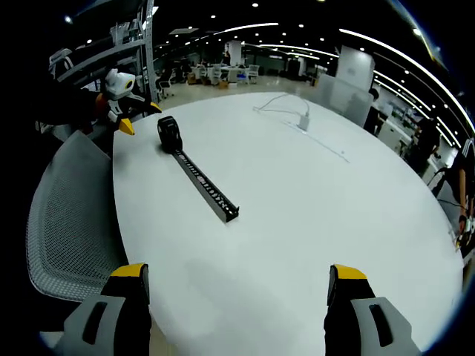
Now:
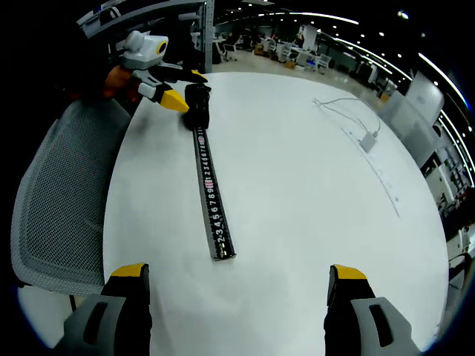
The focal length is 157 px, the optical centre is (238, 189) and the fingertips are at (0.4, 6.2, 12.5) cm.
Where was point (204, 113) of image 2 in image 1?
[178, 140]
